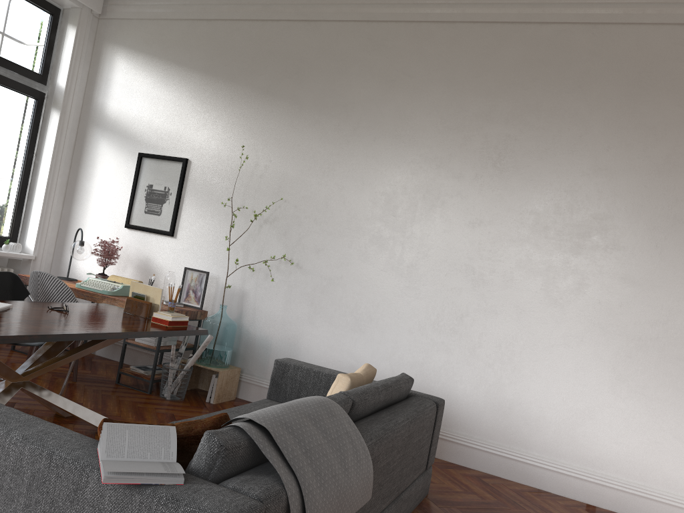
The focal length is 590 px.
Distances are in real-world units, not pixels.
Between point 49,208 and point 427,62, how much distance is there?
4318 mm

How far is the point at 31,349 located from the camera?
529 cm

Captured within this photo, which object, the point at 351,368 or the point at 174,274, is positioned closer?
the point at 351,368

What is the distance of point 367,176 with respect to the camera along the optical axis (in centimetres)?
531

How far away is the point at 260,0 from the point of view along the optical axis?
5.85 m

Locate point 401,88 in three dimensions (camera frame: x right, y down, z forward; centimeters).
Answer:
(52, -160, 525)

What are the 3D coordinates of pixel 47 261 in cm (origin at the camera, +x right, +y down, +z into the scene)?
(-329, -9, 662)

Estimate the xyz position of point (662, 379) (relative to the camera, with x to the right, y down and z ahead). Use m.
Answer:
(2.34, 0.80, 4.31)

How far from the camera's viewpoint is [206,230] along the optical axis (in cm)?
592

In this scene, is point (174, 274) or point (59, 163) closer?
point (174, 274)

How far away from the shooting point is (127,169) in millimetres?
6366

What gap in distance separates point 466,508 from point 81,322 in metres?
2.70

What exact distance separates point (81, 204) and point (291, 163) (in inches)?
103

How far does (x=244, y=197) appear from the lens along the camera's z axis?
578 cm

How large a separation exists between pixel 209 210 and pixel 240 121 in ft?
3.06

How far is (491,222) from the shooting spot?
4864 millimetres

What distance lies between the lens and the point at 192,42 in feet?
20.2

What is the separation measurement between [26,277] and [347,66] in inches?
145

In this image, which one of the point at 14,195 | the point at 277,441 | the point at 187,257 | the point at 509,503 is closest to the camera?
the point at 277,441

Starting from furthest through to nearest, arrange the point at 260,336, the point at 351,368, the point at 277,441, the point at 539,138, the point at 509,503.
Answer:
1. the point at 260,336
2. the point at 351,368
3. the point at 539,138
4. the point at 509,503
5. the point at 277,441

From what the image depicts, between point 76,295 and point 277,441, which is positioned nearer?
point 277,441

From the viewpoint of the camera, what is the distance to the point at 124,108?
21.2 ft

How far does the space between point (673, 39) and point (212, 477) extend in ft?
15.0
